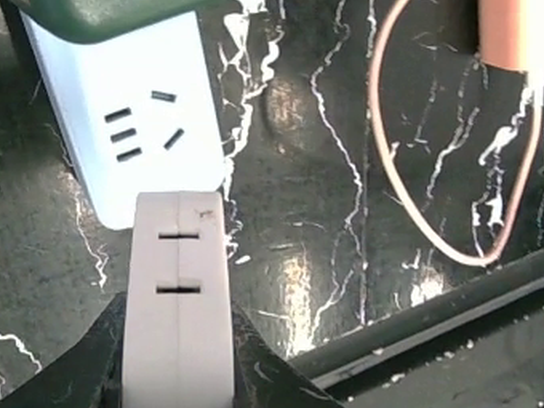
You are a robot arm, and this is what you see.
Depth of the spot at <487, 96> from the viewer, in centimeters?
28.3 cm, roughly.
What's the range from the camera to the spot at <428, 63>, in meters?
Roughly 0.259 m.
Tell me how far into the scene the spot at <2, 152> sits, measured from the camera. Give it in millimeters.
186 mm from the camera.
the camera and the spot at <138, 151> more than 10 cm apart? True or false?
True
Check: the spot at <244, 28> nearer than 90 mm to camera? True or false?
False
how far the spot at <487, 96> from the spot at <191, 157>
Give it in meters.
Around 0.153 m.
